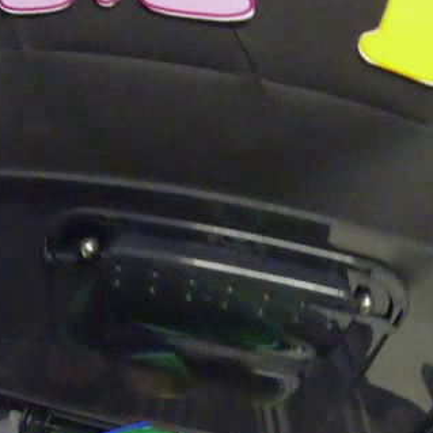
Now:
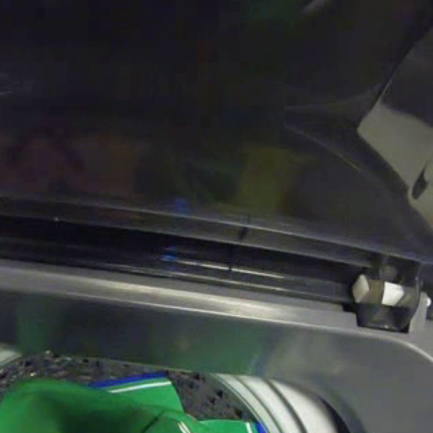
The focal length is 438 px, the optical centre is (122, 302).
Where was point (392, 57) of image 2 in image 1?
[341, 368]
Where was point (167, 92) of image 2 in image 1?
[204, 390]
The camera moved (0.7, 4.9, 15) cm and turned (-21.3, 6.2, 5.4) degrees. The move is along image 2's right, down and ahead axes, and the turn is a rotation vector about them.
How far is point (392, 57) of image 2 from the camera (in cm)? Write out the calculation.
Match in image 1: (341, 368)
Lens distortion: too large to triangulate
Estimated depth ≈ 11.9 cm
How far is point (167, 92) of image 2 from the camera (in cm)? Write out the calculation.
Match in image 1: (204, 390)
Lens distortion: too large to triangulate
Estimated depth ≈ 15.5 cm
